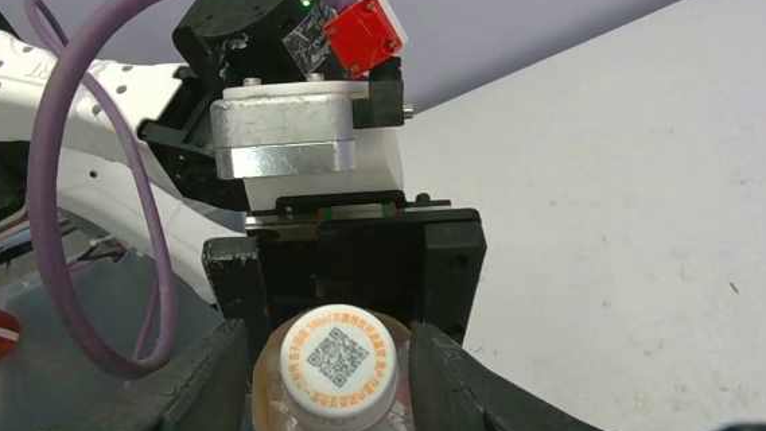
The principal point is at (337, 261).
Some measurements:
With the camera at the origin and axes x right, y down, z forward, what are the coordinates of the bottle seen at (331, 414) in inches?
(-0.1, 1.4, 5.5)
